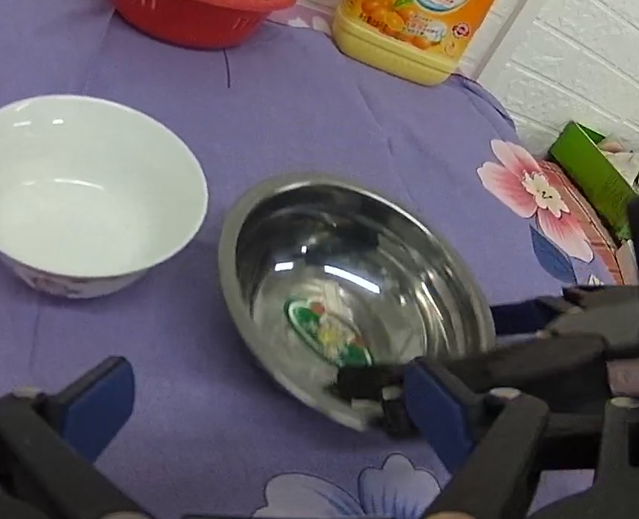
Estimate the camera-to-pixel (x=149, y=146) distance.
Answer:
10.3 in
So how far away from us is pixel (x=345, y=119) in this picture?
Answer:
17.8 in
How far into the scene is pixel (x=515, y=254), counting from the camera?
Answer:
16.5 in
